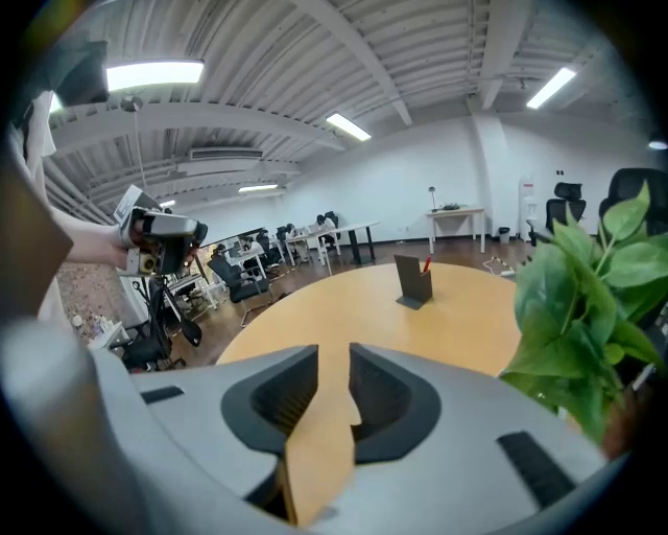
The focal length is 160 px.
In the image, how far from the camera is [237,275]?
200.0 centimetres

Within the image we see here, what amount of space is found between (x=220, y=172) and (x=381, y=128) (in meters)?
3.82

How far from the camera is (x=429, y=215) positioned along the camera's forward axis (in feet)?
8.01

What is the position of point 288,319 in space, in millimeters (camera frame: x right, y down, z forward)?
(-163, 200, 559)

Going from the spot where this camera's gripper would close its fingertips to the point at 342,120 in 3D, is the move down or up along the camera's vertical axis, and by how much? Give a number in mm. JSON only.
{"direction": "up", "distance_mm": 2168}

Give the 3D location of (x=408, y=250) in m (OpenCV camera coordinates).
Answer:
(1.649, -0.336, 3.195)

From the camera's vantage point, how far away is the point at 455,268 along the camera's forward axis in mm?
578

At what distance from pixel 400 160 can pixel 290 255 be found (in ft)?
12.12

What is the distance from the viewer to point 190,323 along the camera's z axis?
1.29 meters

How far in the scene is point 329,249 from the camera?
494.3 centimetres

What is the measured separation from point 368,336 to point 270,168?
4827 mm

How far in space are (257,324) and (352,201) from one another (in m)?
4.19

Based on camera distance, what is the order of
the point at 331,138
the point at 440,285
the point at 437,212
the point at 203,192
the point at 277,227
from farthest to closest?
1. the point at 277,227
2. the point at 203,192
3. the point at 331,138
4. the point at 437,212
5. the point at 440,285

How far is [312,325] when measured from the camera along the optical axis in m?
0.49

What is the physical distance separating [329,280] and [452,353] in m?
0.62

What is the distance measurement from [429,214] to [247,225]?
5619 millimetres

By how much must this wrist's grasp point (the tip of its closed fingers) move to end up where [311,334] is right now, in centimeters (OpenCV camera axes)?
(-5.5, 15.4, 34.1)

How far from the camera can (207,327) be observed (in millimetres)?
2140

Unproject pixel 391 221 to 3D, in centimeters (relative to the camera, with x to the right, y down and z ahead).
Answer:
(150.6, -113.3, 375.4)

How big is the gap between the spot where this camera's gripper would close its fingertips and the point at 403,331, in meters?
0.34

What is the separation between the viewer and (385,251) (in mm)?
3559

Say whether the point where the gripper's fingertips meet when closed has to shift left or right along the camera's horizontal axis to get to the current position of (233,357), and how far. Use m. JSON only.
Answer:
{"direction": "left", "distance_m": 0.301}

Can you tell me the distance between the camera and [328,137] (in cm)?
301.1

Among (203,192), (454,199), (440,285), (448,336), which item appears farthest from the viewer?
(203,192)

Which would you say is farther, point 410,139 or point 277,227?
point 277,227

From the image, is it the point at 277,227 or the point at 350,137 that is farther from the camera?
the point at 277,227

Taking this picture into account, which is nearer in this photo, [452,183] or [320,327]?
[320,327]
